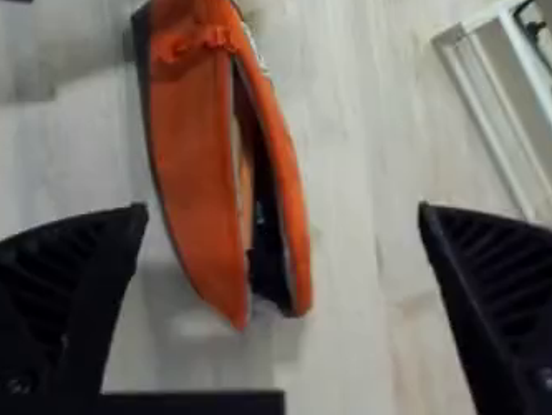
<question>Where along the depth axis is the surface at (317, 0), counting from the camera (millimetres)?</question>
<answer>roughly 458 millimetres</answer>
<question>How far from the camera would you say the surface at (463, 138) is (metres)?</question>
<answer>roughly 0.496 metres</answer>
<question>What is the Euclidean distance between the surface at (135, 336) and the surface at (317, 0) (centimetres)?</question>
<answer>roughly 27.9 centimetres</answer>
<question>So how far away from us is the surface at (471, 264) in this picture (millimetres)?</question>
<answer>roughly 152 millimetres</answer>
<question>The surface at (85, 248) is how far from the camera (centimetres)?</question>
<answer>roughly 15.9 centimetres</answer>
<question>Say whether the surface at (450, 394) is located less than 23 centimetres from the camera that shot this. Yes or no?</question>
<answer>no</answer>
